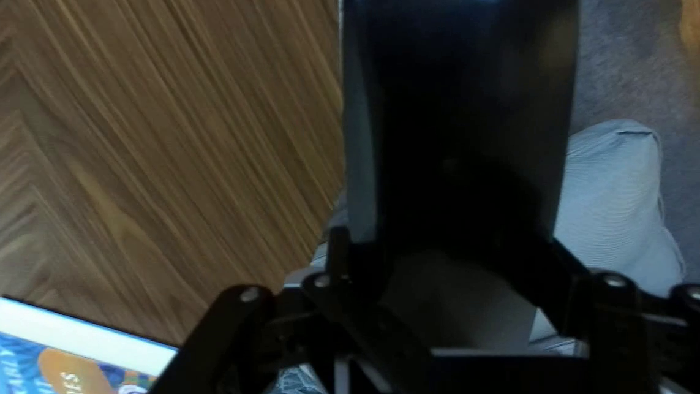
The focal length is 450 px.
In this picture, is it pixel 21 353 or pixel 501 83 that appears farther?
pixel 21 353

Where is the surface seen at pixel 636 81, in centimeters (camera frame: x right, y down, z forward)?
(44.6, -18.0, 69.6)

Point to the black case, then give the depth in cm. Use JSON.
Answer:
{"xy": [457, 102], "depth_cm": 11.7}

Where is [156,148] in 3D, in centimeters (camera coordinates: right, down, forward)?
(-12.5, -3.1, 29.2)

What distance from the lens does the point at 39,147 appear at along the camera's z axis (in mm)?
314

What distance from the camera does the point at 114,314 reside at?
39.1cm

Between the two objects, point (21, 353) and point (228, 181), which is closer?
point (228, 181)

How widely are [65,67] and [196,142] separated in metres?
0.090

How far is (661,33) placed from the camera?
2.265ft

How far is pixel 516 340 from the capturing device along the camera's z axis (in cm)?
15.6

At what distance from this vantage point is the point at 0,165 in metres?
0.330

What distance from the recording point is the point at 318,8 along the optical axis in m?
0.230

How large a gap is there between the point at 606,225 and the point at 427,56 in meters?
0.595

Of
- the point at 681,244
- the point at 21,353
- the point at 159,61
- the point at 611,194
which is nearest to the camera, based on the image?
the point at 159,61

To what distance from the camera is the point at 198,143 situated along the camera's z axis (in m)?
0.284

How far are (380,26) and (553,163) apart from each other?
63 mm

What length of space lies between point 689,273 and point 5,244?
3.575 ft

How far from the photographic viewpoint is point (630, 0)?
0.655 m
